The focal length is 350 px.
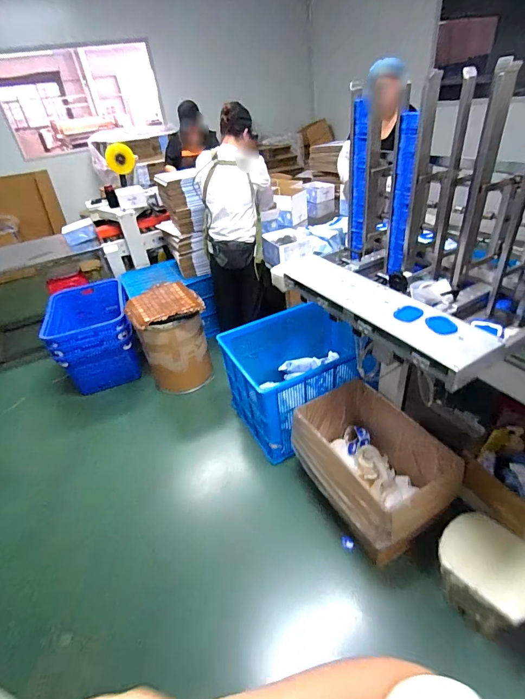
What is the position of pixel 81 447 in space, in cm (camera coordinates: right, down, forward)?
(-109.8, 59.6, 212.9)

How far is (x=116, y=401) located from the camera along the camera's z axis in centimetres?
230.6

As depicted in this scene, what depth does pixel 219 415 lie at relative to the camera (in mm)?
2193

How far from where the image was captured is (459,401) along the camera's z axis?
1.831 metres

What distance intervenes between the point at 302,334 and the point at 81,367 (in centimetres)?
136.8

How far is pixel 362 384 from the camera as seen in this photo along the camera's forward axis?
1646mm

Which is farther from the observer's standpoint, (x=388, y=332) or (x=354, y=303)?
(x=354, y=303)

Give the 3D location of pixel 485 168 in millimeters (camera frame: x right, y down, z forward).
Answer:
(560, -456, 885)

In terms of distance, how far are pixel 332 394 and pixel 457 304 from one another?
754 mm

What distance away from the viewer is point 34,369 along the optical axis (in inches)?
93.97

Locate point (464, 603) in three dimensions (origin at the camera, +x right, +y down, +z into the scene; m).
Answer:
(0.669, 0.842, 1.165)

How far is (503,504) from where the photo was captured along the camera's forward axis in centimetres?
116.8

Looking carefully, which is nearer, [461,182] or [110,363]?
[461,182]

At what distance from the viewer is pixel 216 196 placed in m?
1.880

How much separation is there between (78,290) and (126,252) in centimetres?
47.9

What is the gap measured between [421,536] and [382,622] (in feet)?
1.306

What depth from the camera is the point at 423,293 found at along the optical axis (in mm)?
1055

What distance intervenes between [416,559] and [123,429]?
5.702ft

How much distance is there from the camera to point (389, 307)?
1034mm

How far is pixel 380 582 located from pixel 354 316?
105.8cm

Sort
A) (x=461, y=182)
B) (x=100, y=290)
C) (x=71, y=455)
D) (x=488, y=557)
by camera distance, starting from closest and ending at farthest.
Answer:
(x=461, y=182) < (x=488, y=557) < (x=71, y=455) < (x=100, y=290)

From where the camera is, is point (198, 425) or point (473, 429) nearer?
point (473, 429)

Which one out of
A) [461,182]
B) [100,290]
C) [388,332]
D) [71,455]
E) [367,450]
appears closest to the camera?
[388,332]
